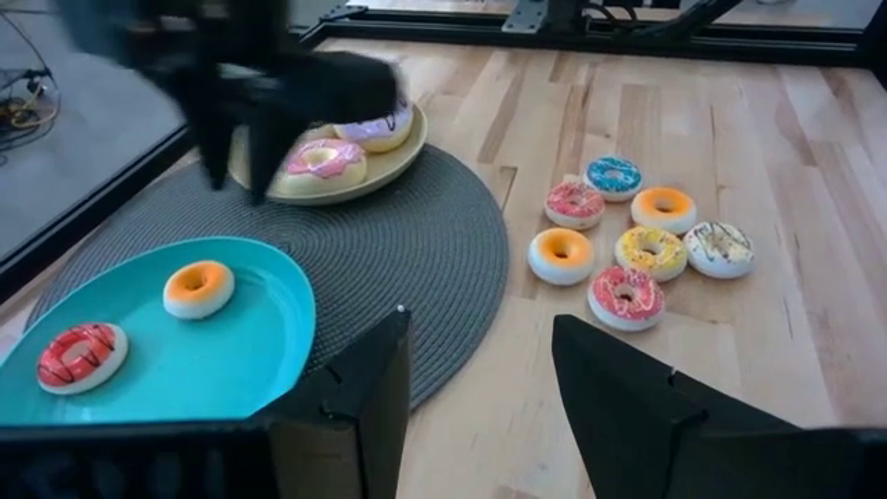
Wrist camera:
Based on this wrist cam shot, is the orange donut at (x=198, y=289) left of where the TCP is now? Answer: yes
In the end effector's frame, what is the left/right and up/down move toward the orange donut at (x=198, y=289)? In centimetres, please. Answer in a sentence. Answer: To line the gripper up with the orange donut at (x=198, y=289) in its own frame, it should move 18.9 centimetres to the left and 7.8 centimetres down.
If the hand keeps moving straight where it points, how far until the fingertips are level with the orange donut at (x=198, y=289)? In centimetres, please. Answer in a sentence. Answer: Counting only the direction the gripper points, the orange donut at (x=198, y=289) is ahead of the jaw tips by 19.4 centimetres.
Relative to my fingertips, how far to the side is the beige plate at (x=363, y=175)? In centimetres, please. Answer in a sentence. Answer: I need to move sideways to line up with the beige plate at (x=363, y=175), and the move is 8.6 centimetres to the left.
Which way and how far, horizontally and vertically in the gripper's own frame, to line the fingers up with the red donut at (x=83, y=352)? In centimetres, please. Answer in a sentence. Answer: In gripper coordinates, pointing the fingers straight at the red donut at (x=83, y=352) calls for a shift of 24.5 centimetres to the left and 10.2 centimetres down.
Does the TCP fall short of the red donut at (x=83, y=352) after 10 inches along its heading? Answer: no
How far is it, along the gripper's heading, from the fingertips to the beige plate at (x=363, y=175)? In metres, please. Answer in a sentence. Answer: Only counting the approach direction, the beige plate at (x=363, y=175) is forward of the fingertip plane by 0.305 metres.
